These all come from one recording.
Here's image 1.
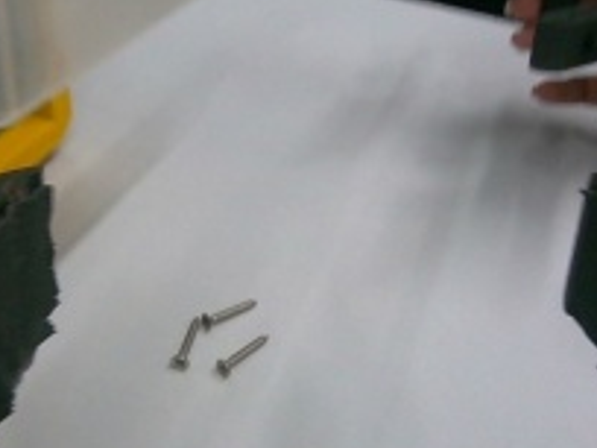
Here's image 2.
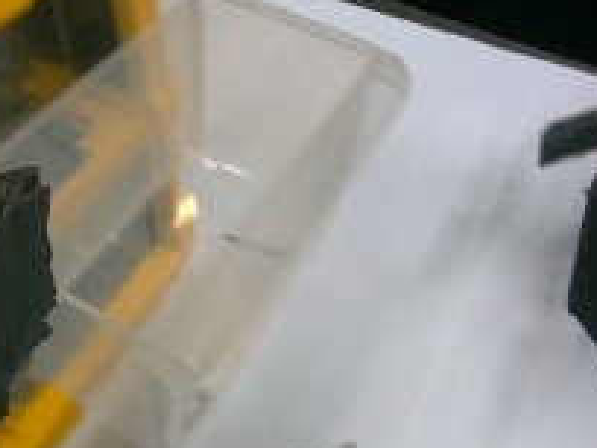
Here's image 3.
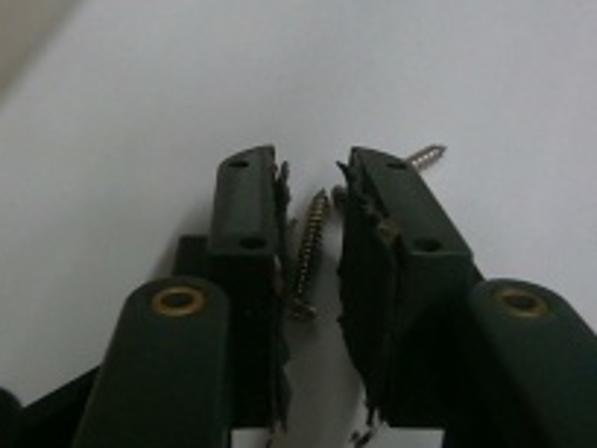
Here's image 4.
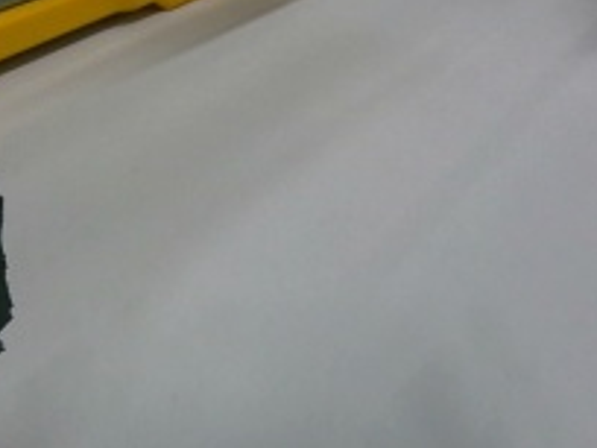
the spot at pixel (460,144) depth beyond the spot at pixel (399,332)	3 in
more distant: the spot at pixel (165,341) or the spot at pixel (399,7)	the spot at pixel (399,7)
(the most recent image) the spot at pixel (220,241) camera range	8 in
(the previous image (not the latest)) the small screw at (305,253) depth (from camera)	4 in
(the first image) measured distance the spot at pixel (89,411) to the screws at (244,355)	2 in
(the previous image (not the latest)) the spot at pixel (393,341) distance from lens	3 in
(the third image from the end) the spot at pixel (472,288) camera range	15 in
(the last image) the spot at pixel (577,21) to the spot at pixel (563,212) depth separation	5 in
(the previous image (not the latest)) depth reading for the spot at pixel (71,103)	5 in
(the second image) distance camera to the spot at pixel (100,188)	9 in
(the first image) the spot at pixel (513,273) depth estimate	12 in
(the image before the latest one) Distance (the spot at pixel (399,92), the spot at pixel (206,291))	3 in
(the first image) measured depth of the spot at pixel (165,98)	15 in
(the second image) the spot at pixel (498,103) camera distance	19 in
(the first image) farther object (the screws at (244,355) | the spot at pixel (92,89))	the spot at pixel (92,89)
